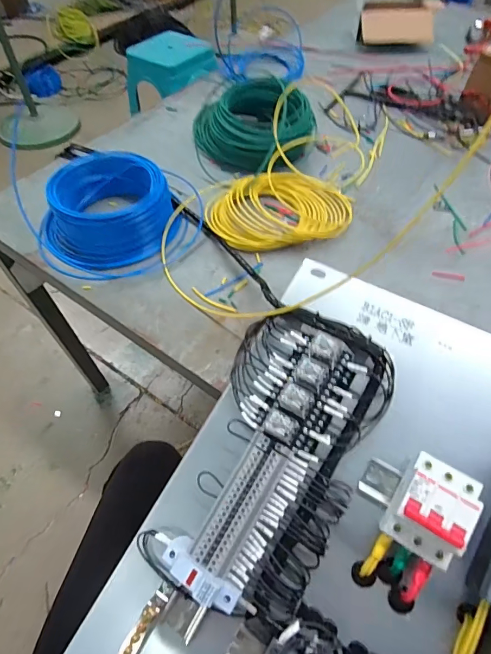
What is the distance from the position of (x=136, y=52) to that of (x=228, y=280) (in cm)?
148.7

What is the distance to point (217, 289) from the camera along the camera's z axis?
56.4 centimetres

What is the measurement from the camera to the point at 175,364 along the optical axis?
1.643 feet

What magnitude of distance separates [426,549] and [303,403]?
15.5 cm

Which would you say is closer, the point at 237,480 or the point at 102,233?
the point at 237,480

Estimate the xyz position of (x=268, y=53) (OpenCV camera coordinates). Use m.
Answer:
(0.058, -0.682, 0.989)

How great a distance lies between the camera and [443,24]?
3.611ft

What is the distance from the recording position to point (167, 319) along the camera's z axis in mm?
537

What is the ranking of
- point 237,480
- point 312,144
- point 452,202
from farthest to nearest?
point 312,144 → point 452,202 → point 237,480

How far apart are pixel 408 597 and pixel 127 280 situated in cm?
49.3

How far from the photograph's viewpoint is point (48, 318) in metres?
0.916

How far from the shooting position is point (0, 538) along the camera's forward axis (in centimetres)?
92.3

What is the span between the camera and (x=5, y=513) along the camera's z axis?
3.138 feet

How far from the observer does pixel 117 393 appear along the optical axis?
1152mm

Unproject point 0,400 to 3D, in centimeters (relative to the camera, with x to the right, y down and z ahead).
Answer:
(-70.7, 21.2, 114.6)

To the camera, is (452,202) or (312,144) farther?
(312,144)

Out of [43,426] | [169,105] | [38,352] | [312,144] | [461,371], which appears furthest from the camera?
[38,352]

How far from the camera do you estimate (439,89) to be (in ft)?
2.855

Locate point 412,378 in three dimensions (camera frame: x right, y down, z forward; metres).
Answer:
(0.185, 0.057, 0.440)

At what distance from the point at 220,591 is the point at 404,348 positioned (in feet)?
0.991

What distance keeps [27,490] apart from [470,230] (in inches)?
43.95

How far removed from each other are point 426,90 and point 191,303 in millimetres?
725
